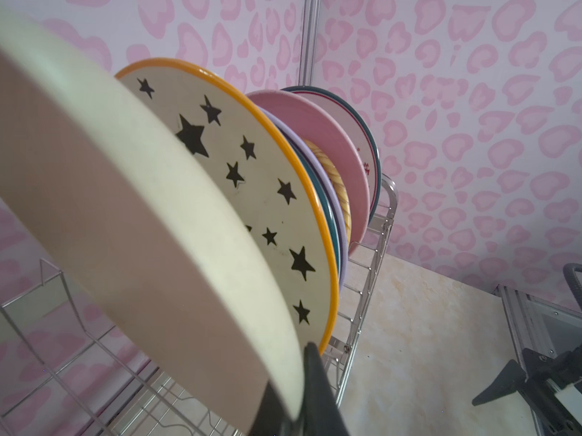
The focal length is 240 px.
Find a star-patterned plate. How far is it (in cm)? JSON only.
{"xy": [236, 142], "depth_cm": 13.4}
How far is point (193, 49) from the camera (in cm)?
40.9
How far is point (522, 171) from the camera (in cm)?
63.3
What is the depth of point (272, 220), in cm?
14.2
